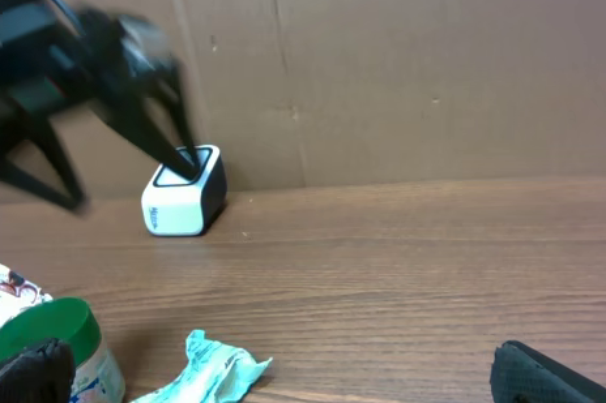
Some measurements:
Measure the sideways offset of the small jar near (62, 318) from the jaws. 16.4 centimeters to the left, approximately.
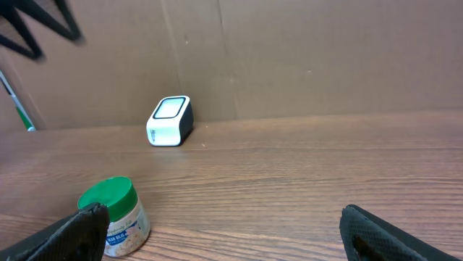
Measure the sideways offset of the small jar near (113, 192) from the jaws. 14.8 centimeters to the left, approximately.
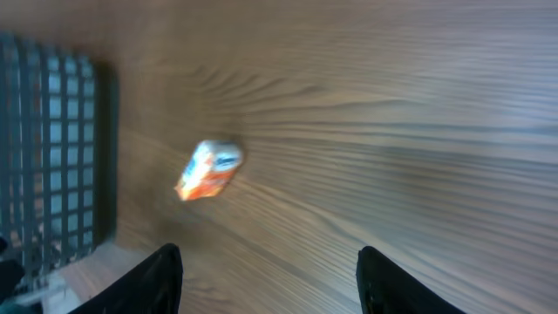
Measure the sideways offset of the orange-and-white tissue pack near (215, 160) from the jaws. 6.7 centimeters to the left, approximately.
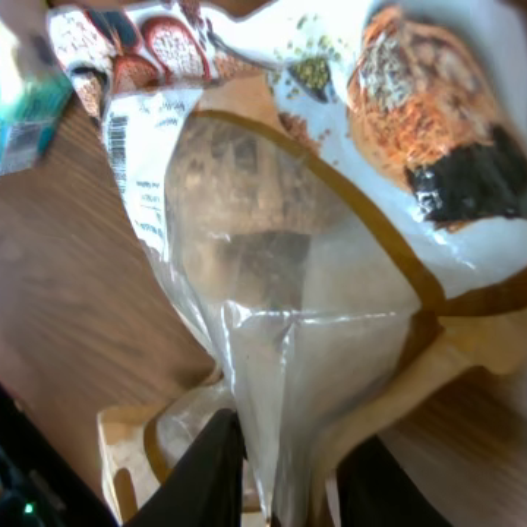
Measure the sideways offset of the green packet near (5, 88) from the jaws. 10.5 centimeters to the left, approximately.
